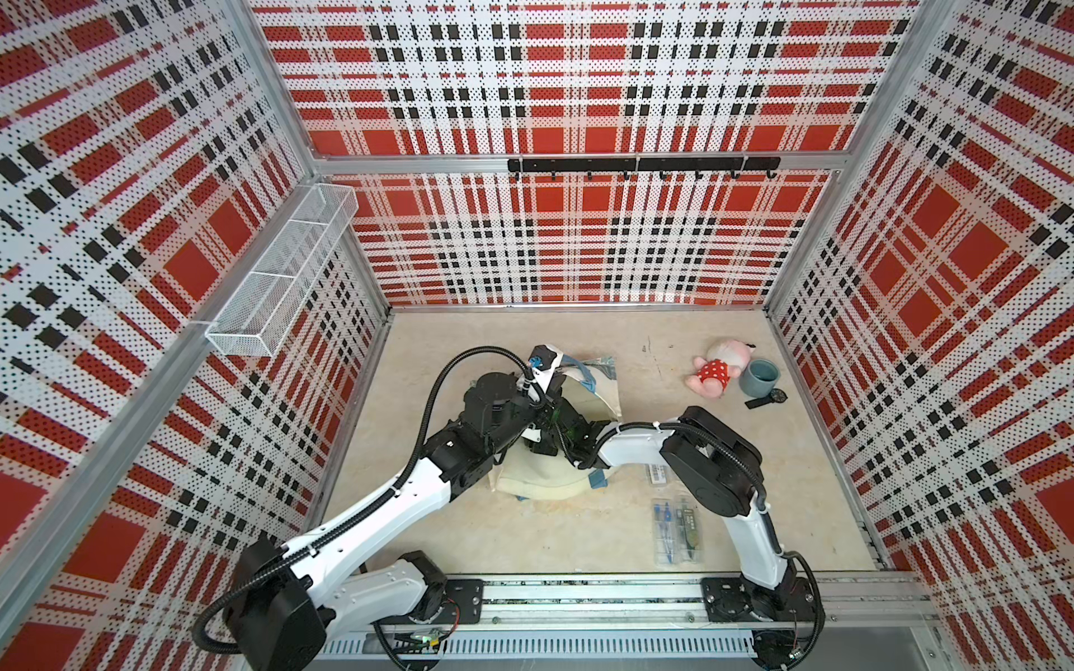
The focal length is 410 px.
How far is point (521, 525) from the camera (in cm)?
84.4
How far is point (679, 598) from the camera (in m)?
0.765
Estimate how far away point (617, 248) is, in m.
1.143
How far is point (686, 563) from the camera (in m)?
0.797
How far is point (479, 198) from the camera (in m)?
1.005
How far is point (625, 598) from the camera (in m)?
0.764
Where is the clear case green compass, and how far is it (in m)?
(687, 517), 0.832 m
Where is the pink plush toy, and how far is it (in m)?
(724, 360), 1.020 m
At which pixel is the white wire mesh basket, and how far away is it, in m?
(320, 222), 0.786 m
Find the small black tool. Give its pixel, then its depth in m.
(777, 396), 1.031 m
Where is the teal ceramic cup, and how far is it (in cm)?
(759, 376), 103.8 cm
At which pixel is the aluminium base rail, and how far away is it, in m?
(838, 622), 0.724 m
